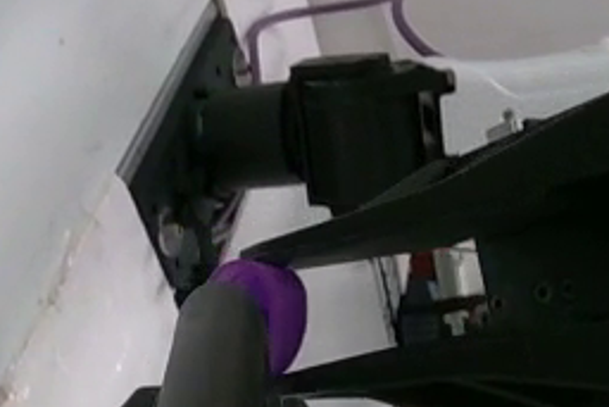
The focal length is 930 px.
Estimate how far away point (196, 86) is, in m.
0.562
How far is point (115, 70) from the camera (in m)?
0.477
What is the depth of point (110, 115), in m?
0.473
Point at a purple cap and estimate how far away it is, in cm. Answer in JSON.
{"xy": [279, 293], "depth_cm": 18.6}
